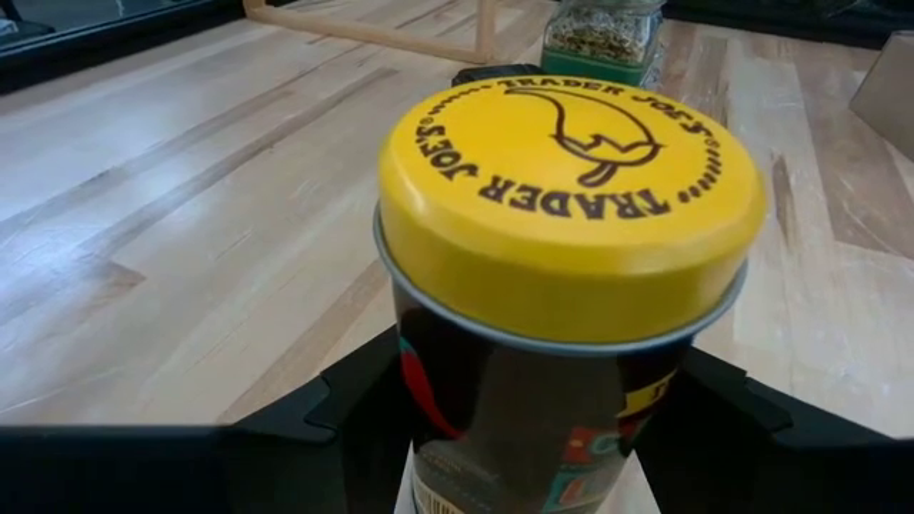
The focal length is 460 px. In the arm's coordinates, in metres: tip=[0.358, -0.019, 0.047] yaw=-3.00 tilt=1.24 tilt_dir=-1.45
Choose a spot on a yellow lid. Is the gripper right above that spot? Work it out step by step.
Yellow lid: pixel (573, 192)
Going straight down, the gripper lands at: (503, 343)
Error right in the image ~ -0.001 m
Error up in the image ~ -0.025 m, after correcting for the viewing angle (in raw pixels, the point is above the landing spot)
Image right, in the arm's axes = (cos(yaw), sin(yaw)) = (cos(-3.00), sin(-3.00)) = (-0.990, -0.141)
Image up, in the arm's axes = (-sin(yaw), cos(yaw)) = (0.141, -0.990)
Move = error right * image right + error up * image up = -0.001 * (-0.990, -0.141) + (-0.025) * (0.141, -0.990) = (-0.003, 0.025) m
New position = tip + move = (0.358, -0.019) + (-0.003, 0.025) = (0.355, 0.006) m
Distance to move = sqrt((-0.003)**2 + 0.025**2) = 0.025 m
Lined up (within 0.02 m)? 0.025 >= 0.02, so no
